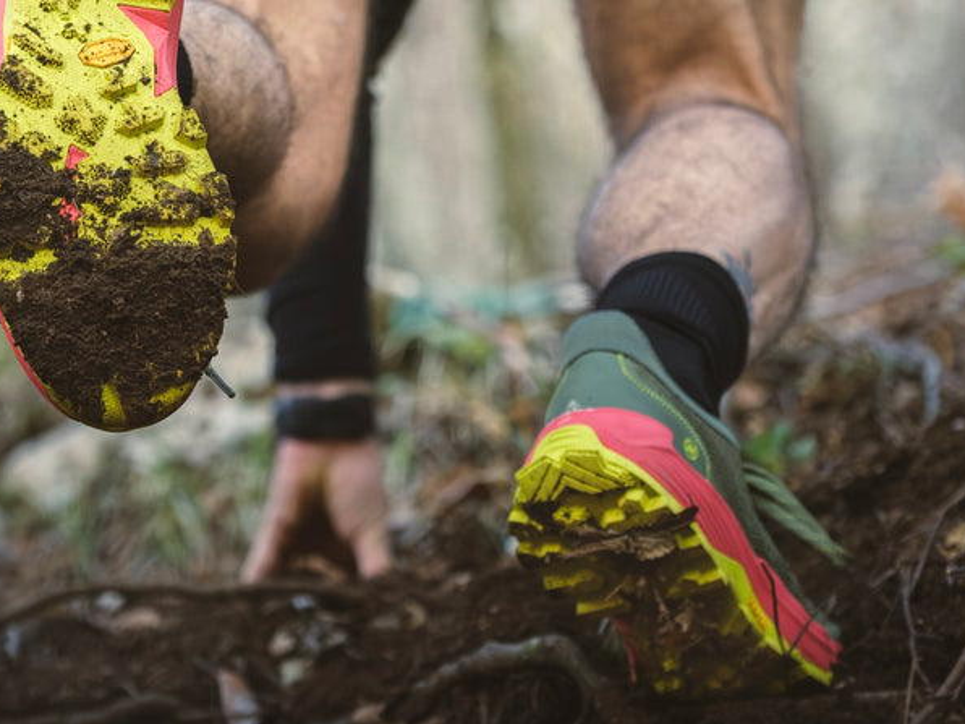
Q: What's the as-the-crow-flies distance from the surface at (648, 511) to the tree root seen at (491, 666)?
A: 171 mm
Q: Quick one: the tree root seen at (491, 666) or the trail running shoe seen at (664, 527), which is farther out from the camera?
A: the tree root
Q: At what distance from the camera does the yellow outsole seen at (640, 569) appear?
A: 622 mm
Q: Of the two, the surface at (697, 170) and the surface at (682, 528), which one is farther back?
A: the surface at (697, 170)
Q: Along the viewing direction, how far away is the green shoe upper seen at (693, 428)?
A: 670 mm
Q: Could you estimate how far the surface at (879, 663) is from the camera?
A: 695 mm
Q: the camera and the surface at (648, 511) more than 310 mm apart?
A: yes
Q: What is the distance between the yellow outsole seen at (640, 569) and the trail running shoe seen at (664, 527), measured point to point?
A: 27 mm
